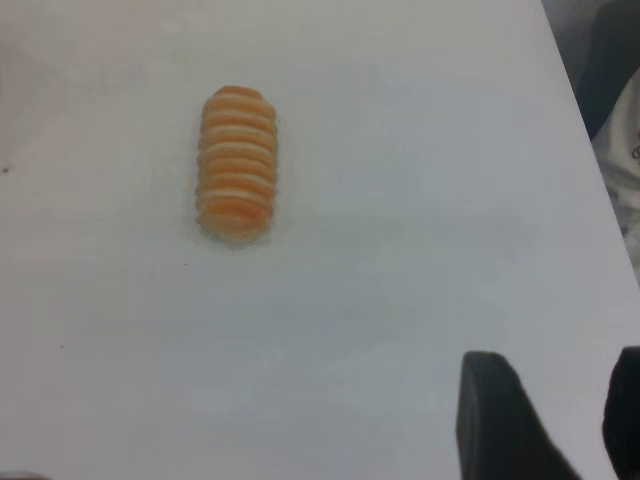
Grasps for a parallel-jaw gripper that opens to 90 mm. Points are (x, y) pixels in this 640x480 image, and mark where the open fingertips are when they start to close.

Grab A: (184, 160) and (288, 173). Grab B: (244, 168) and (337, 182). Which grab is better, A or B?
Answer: A

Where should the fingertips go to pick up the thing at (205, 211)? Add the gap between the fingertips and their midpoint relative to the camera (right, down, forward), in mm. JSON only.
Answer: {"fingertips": [[185, 164], [288, 168]], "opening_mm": 86, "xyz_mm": [-66, -66, 510]}

